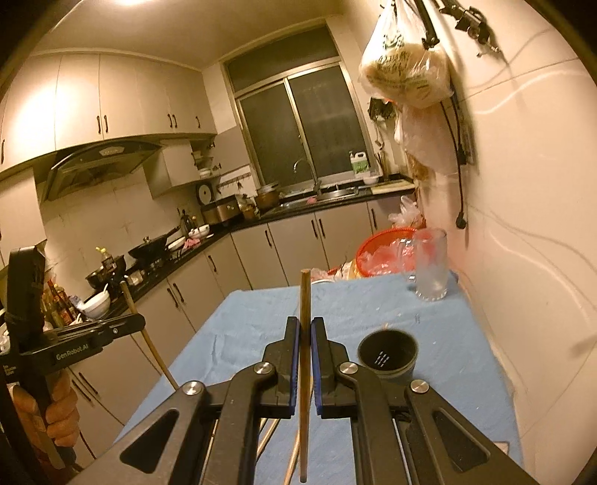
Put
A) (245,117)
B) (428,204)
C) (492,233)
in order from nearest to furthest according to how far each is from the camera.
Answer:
(492,233) → (428,204) → (245,117)

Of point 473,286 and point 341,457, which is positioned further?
point 473,286

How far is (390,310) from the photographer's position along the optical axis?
1.574ft

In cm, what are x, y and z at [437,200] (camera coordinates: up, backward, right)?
(28.1, -86.7, 60.1)

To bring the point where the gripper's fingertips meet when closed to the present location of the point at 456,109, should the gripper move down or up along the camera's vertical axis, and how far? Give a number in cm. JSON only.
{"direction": "up", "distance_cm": 43.3}

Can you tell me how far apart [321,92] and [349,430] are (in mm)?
2316

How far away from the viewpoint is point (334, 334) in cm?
46.5

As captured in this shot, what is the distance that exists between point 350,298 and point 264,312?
23.6 centimetres

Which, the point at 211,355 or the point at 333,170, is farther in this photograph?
the point at 333,170

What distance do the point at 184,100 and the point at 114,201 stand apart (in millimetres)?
1097

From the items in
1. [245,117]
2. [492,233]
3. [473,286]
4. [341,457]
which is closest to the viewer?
[341,457]

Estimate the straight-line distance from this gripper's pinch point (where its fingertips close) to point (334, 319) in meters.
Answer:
0.40

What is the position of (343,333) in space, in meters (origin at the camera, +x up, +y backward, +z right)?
(-0.147, -0.461, 0.087)

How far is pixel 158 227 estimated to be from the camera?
1.67m

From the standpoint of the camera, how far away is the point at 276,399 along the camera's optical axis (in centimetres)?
6.7

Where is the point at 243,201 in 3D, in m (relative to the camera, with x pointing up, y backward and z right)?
(0.553, -1.949, -0.526)

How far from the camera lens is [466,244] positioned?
60.7cm

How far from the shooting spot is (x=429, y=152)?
1.773 ft

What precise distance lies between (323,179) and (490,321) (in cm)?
185.8

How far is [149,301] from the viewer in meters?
1.01

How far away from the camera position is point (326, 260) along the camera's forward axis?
169.5cm

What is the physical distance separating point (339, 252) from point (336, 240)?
3.58 inches

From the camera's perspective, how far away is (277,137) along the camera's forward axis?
1962 millimetres

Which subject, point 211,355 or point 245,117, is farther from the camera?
point 245,117

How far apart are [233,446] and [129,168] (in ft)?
6.29

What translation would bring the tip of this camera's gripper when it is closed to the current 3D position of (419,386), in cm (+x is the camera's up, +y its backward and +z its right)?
(-0.6, 6.6, 3.9)

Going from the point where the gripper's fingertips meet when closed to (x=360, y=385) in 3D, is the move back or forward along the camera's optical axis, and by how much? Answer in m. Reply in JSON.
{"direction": "back", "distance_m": 0.061}
